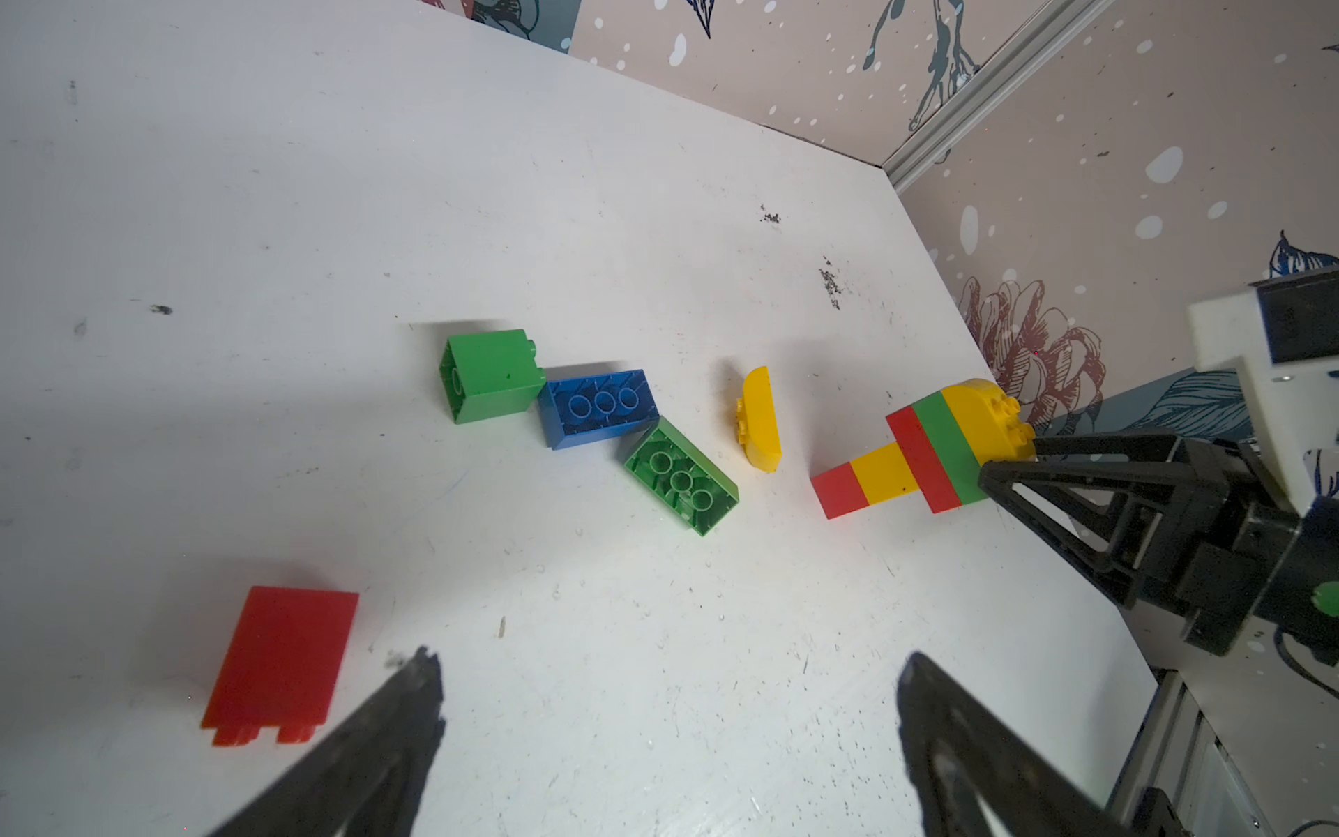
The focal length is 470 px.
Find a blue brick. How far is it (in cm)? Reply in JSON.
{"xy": [597, 408], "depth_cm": 26.3}
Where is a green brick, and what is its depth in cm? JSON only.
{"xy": [667, 460], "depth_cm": 27.5}
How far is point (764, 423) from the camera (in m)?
0.315
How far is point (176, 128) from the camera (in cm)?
22.8
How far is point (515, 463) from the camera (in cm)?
24.9
